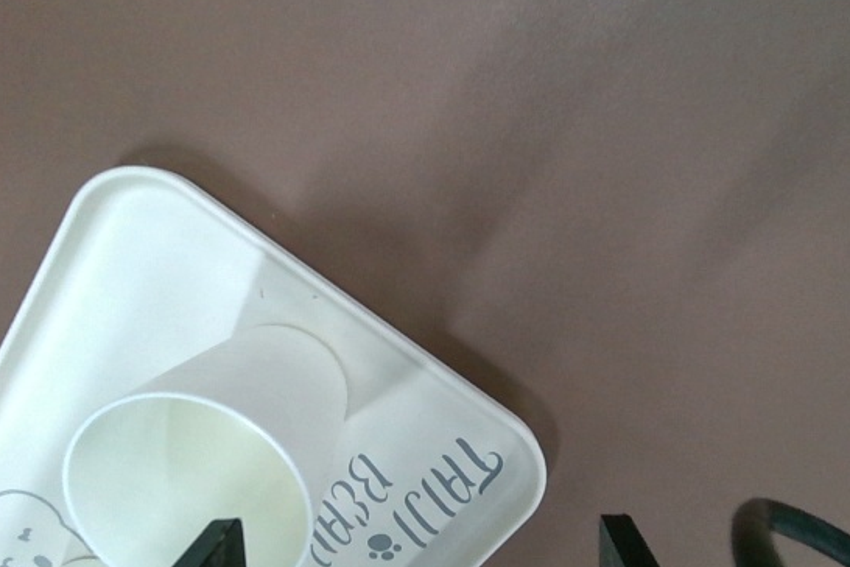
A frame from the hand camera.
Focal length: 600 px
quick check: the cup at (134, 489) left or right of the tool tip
left
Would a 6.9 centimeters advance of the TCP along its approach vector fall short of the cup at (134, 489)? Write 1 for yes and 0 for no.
0
